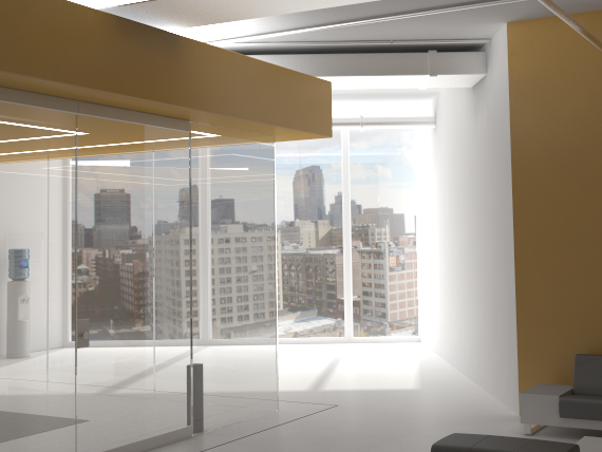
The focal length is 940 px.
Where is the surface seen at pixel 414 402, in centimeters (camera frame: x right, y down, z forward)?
(140, 217, 1168)

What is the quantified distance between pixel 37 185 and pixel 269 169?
382cm

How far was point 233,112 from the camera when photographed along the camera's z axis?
9684 mm

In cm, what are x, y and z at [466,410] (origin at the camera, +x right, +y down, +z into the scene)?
(193, 215, 1112)

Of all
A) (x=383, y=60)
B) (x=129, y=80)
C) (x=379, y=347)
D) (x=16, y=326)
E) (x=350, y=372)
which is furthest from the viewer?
(x=379, y=347)

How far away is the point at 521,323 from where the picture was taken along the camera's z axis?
35.1 ft

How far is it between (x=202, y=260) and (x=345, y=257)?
8.99 meters

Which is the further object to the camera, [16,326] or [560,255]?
[560,255]

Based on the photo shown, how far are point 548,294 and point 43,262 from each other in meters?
5.60

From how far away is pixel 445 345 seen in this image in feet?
51.7

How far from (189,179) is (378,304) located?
9.58 metres

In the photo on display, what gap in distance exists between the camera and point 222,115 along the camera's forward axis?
9.51 m

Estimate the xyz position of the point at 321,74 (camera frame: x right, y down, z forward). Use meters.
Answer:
(0.26, -1.94, 11.93)

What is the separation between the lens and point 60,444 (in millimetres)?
8137

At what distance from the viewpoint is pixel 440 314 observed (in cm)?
1613

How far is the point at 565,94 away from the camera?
10473mm

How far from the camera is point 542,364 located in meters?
10.6

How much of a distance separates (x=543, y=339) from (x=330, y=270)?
8.49 meters

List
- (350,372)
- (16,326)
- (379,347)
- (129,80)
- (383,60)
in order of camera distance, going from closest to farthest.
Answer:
(16,326)
(129,80)
(383,60)
(350,372)
(379,347)

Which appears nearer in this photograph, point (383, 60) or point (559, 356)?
point (559, 356)

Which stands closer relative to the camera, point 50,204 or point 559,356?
point 50,204

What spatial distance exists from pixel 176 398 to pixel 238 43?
4.54 meters

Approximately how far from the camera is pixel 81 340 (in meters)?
8.36
